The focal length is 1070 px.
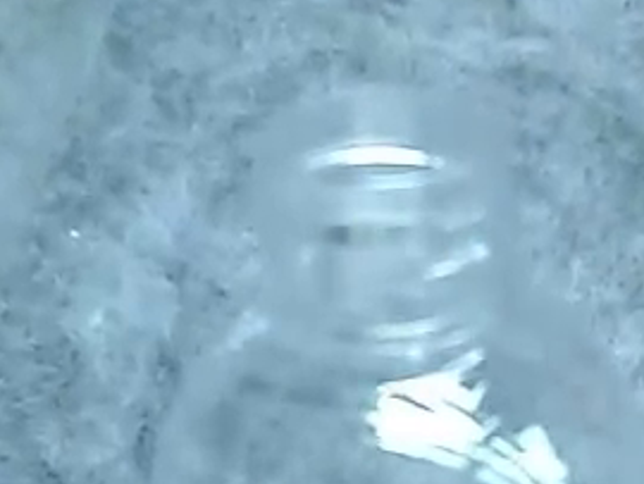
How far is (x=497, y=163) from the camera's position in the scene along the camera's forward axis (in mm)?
161

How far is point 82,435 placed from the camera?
157 millimetres

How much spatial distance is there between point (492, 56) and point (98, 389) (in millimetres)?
77

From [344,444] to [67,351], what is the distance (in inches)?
1.86

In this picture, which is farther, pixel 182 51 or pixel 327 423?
pixel 182 51

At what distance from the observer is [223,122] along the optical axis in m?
0.166

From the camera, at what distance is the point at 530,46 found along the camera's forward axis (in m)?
0.166

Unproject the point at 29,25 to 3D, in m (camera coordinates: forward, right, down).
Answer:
(0.172, -0.043, -0.032)

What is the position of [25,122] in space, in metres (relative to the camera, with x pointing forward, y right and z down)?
(0.168, -0.043, -0.017)

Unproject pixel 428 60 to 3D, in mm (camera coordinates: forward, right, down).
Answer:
(167, 16, -28)

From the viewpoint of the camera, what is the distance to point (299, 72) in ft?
0.550

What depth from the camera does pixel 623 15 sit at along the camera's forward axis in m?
0.166

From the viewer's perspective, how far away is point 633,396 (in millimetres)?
153

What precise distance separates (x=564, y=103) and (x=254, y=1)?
0.050 metres

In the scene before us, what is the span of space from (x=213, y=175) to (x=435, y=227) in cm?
3.7

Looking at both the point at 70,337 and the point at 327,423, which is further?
the point at 70,337

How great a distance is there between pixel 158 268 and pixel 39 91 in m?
0.033

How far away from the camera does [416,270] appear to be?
0.144 meters

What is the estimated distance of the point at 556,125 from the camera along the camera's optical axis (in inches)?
6.42

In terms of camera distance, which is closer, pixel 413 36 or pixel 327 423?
pixel 327 423

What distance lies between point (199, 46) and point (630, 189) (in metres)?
0.069
